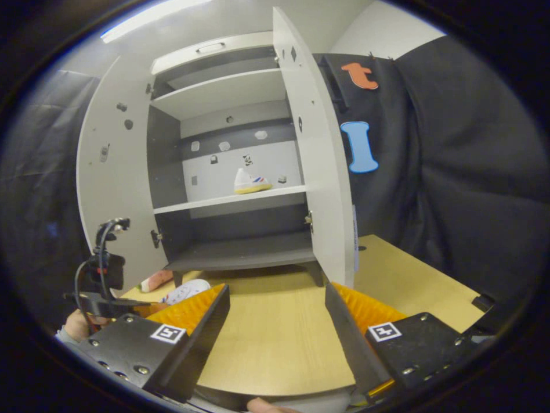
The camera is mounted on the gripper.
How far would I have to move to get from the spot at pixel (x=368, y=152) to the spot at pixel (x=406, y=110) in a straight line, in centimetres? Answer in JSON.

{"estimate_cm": 44.7}

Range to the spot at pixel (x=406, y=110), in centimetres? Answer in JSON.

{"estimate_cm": 74.4}

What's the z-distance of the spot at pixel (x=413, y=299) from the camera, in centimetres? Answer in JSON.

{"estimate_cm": 33.6}

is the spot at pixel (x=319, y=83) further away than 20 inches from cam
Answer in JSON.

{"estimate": false}

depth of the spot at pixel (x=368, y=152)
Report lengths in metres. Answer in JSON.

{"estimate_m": 0.837}

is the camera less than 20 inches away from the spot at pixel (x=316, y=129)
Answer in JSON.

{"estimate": true}

